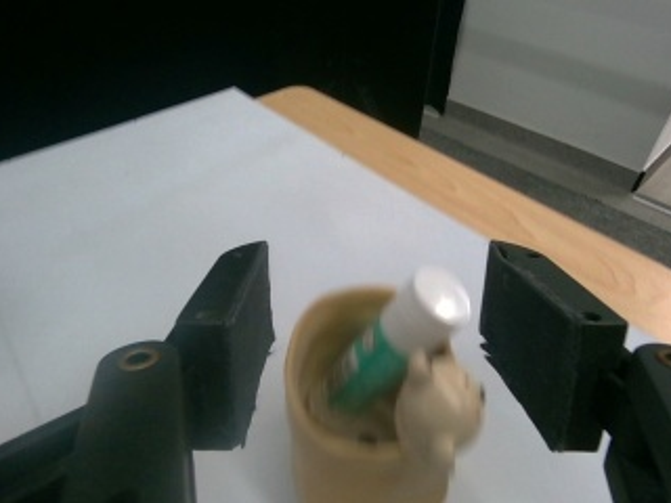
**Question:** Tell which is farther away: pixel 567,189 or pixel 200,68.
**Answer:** The more distant is pixel 567,189.

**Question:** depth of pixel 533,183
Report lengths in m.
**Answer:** Pixel 533,183 sits about 1.52 m away.

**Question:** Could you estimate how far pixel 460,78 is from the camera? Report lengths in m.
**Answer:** About 1.72 m.

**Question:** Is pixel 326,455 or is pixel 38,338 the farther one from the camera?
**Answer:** Pixel 38,338 is further away.

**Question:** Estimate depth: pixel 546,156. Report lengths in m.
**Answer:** Maybe 1.60 m.

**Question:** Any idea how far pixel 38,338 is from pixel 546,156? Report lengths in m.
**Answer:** I get 1.66 m.

